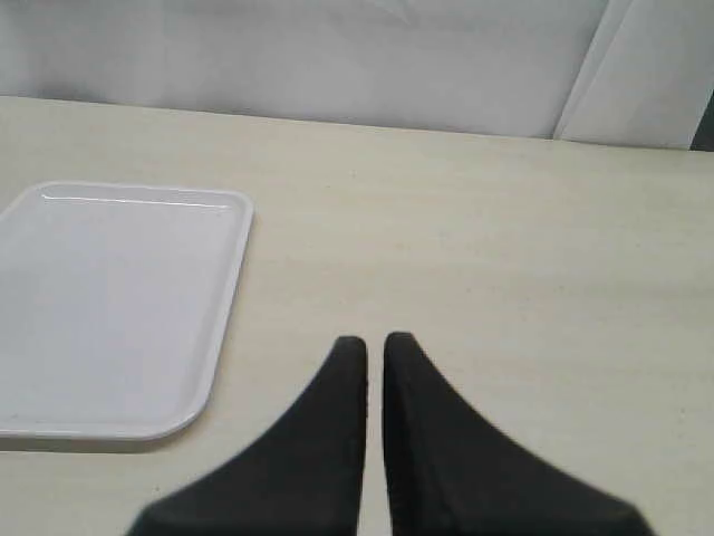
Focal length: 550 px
Which is nearer to us in this shot, point 532,460 or the tray located at 111,307?
Point 532,460

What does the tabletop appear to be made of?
Light wood or wood laminate

Find the real distance, not the image one, between point 444,470 and the tray located at 111,307. I need it in meters.
Approx. 0.377 m

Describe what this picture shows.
An empty, shallow tray sits at the left of a pale table, with two gripper fingers reaching in from the bottom and a light-coloured backdrop behind.

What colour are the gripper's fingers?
Black

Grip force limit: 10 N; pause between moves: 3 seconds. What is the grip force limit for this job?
10 N

